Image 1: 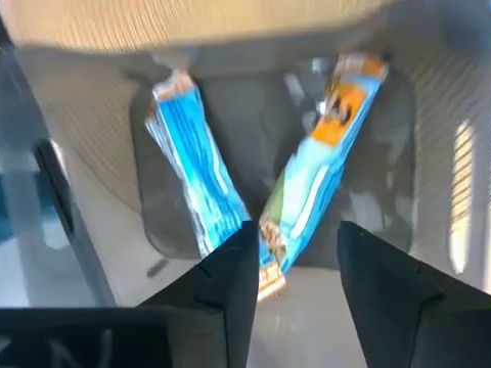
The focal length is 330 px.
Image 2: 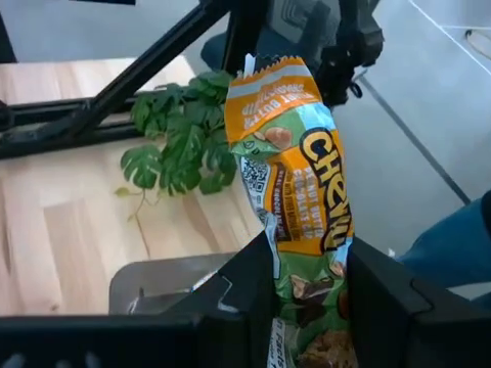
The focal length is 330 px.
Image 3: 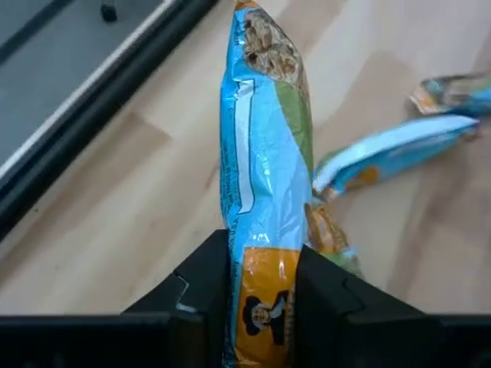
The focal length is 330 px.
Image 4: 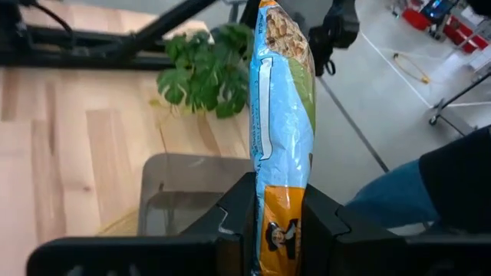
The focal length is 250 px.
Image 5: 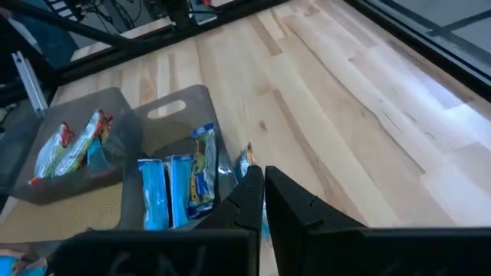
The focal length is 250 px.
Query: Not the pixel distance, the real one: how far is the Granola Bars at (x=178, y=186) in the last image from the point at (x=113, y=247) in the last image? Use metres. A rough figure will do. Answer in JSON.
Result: {"value_m": 0.29}
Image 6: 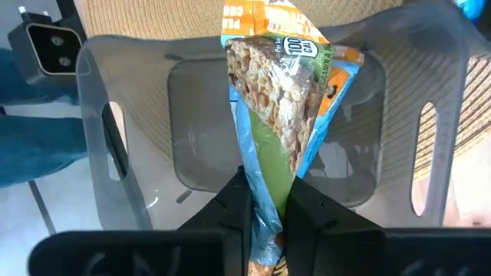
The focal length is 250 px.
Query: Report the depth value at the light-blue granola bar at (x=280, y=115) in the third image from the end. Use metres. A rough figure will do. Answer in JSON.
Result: {"value_m": 0.09}
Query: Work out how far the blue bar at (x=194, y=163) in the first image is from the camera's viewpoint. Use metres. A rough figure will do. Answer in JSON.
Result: {"value_m": 0.18}
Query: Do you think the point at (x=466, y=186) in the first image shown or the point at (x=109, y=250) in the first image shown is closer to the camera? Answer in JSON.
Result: {"value": "point at (x=466, y=186) in the first image shown"}
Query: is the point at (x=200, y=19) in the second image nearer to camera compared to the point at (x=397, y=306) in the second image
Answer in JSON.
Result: {"value": false}
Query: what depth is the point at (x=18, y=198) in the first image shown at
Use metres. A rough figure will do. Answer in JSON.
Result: {"value_m": 0.17}
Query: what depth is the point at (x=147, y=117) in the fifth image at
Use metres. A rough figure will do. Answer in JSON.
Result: {"value_m": 0.36}
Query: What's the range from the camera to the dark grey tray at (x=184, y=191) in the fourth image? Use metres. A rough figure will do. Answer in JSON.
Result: {"value_m": 0.34}
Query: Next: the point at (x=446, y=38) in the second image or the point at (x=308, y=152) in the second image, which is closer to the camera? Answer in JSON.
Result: {"value": "point at (x=308, y=152) in the second image"}
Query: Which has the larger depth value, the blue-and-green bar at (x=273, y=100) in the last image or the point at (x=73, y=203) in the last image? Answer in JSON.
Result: {"value": "point at (x=73, y=203) in the last image"}
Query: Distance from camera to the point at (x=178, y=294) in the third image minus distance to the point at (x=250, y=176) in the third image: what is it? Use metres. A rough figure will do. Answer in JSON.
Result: {"value_m": -0.03}
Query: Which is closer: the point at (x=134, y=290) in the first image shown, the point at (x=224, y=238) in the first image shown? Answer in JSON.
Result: {"value": "point at (x=224, y=238) in the first image shown"}
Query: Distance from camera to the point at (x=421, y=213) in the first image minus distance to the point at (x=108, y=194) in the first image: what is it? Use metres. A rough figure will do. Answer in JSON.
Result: {"value_m": -0.07}
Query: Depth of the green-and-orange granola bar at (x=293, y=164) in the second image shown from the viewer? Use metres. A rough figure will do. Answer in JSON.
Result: {"value_m": 0.08}
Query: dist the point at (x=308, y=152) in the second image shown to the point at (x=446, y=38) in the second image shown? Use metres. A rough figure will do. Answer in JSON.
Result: {"value_m": 3.98}
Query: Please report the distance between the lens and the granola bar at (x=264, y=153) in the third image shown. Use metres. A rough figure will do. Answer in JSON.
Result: {"value_m": 0.09}
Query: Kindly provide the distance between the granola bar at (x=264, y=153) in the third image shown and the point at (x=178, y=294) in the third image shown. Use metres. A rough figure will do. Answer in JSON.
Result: {"value_m": 0.04}
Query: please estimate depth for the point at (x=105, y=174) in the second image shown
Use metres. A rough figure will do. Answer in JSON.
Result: {"value_m": 0.46}
